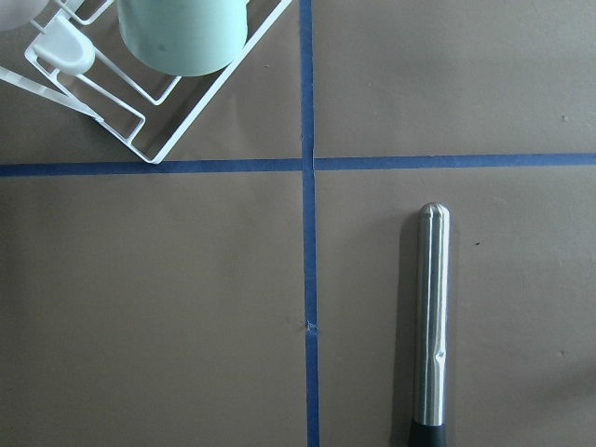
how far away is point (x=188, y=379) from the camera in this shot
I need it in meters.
Depth: 0.353 m.

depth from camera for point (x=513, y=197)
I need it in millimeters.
Maybe 348 mm.

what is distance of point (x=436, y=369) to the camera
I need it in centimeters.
Roughly 34.2 cm.

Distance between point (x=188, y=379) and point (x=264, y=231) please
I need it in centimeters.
About 13.6 cm, straight-line.

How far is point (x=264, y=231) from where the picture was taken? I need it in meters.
Looks like 0.348 m.

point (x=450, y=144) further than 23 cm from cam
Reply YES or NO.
YES

